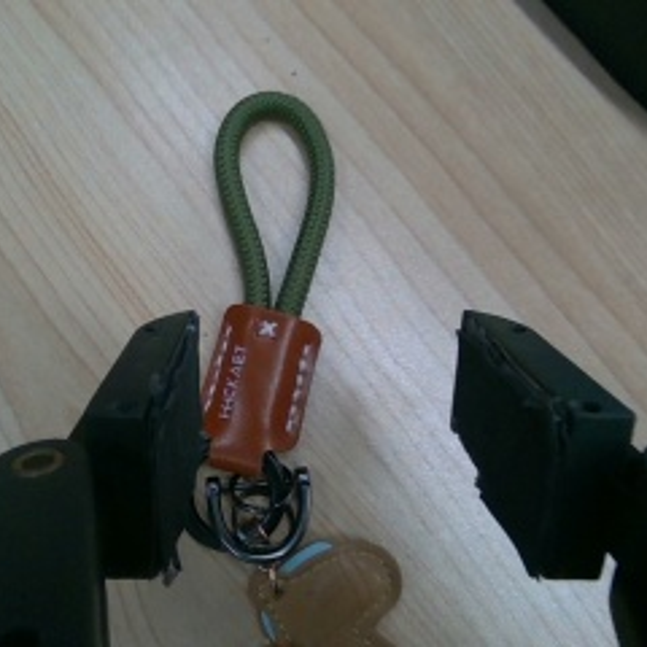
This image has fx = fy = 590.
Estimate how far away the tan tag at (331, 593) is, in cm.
14.0
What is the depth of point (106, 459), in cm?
7.2
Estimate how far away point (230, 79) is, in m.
0.171
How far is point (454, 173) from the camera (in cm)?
16.7
